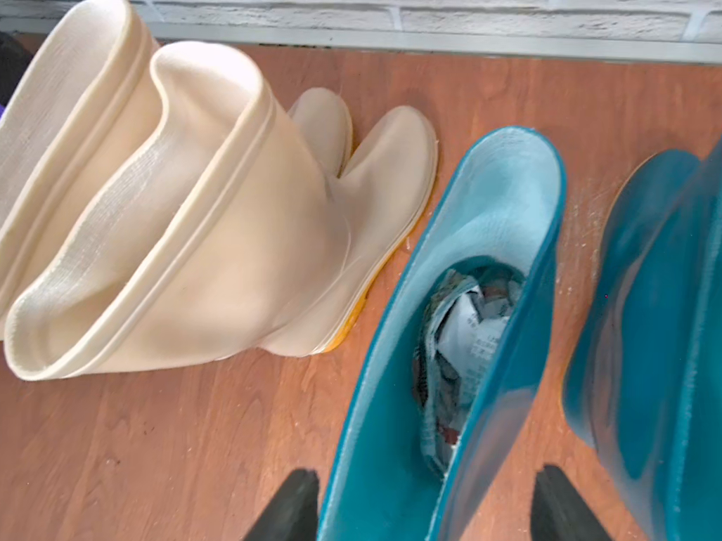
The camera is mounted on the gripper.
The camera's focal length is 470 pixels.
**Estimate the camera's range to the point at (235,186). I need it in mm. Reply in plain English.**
231 millimetres or so.

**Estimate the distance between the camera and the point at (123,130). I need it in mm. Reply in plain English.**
The camera is 254 millimetres from the point at (123,130).

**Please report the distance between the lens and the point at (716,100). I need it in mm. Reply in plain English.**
Depth: 396 millimetres.

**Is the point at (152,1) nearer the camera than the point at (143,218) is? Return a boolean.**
False

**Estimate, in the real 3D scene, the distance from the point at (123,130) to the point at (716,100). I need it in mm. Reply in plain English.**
485 millimetres

